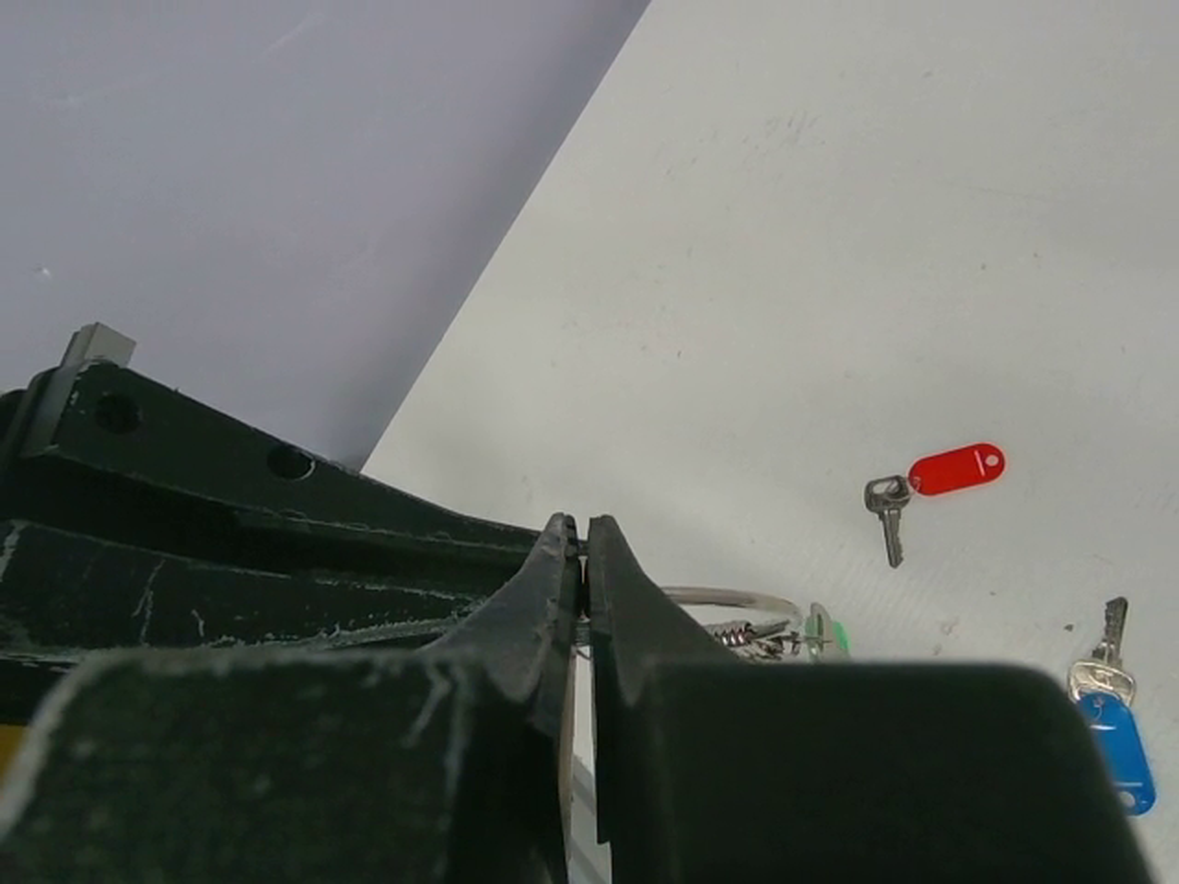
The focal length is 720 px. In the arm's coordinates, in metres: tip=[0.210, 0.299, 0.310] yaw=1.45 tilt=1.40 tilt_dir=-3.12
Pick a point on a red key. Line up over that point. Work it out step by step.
Red key: at (977, 465)
Going straight down, the gripper lands at: (941, 693)
Offset right in the picture ≈ 0.041 m
Offset up in the picture ≈ 0.115 m
Picture right, in the arm's axes = (cos(yaw), sin(yaw)) = (cos(1.45), sin(1.45)) = (0.121, 0.993)
Picture up, in the arm's axes = (-sin(yaw), cos(yaw)) = (-0.993, 0.121)
Move = offset right * picture right + offset up * picture up = 0.041 * (0.121, 0.993) + 0.115 * (-0.993, 0.121) = (-0.109, 0.055) m
New position = tip + move = (0.210, 0.299) + (-0.109, 0.055) = (0.101, 0.354) m
Length of the move = sqrt((-0.109)^2 + 0.055^2) = 0.122 m
Lined up to begin with (within 0.02 m)? 0.122 >= 0.02, so no
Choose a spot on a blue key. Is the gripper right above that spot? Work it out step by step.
Blue key: at (1111, 719)
Going straight down, the gripper lands at: (941, 693)
Offset right in the picture ≈ 0.069 m
Offset up in the picture ≈ -0.017 m
Picture right, in the arm's axes = (cos(yaw), sin(yaw)) = (cos(1.45), sin(1.45)) = (0.121, 0.993)
Picture up, in the arm's axes = (-sin(yaw), cos(yaw)) = (-0.993, 0.121)
Move = offset right * picture right + offset up * picture up = 0.069 * (0.121, 0.993) + (-0.017) * (-0.993, 0.121) = (0.025, 0.066) m
New position = tip + move = (0.210, 0.299) + (0.025, 0.066) = (0.235, 0.365) m
Length of the move = sqrt(0.025^2 + 0.066^2) = 0.071 m
Lined up (within 0.02 m)? 0.071 >= 0.02, so no
